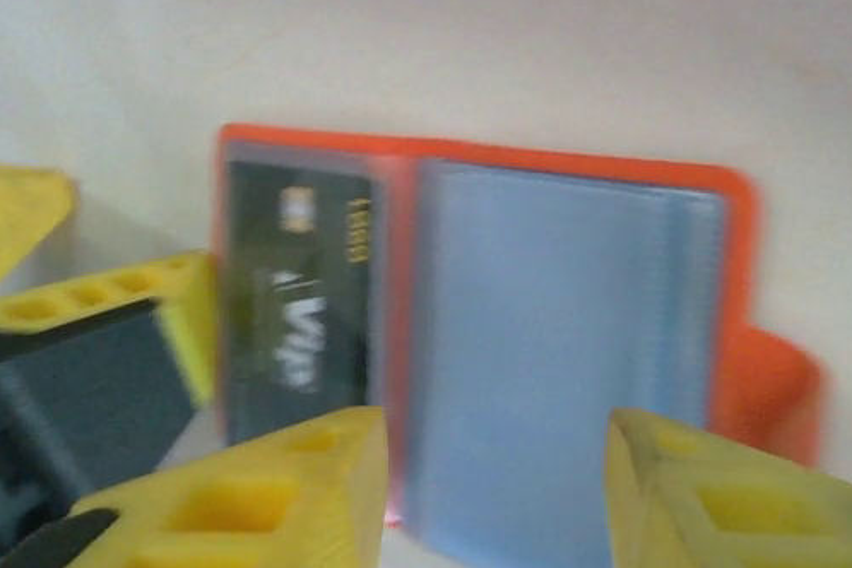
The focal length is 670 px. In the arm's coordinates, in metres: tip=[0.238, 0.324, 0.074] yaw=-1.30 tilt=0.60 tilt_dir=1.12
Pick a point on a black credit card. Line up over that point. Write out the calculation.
Black credit card: pixel (295, 286)
Spot straight below the gripper: (607, 346)
Gap right in the image ≈ -0.084 m
Gap up in the image ≈ 0.005 m
Image right, in the arm's axes = (cos(yaw), sin(yaw)) = (cos(-1.30), sin(-1.30)) = (0.267, -0.964)
Image up, in the arm's axes = (-sin(yaw), cos(yaw)) = (0.964, 0.267)
Move = gap right · image right + gap up · image up = -0.084 · (0.267, -0.964) + 0.005 · (0.964, 0.267) = (-0.018, 0.082) m
Goal = tip + move = (0.238, 0.324) + (-0.018, 0.082) = (0.220, 0.406) m
Distance to move = √((-0.018)² + 0.082²) = 0.084 m
Lined up to begin with (within 0.02 m)? 0.084 ≥ 0.02, so no
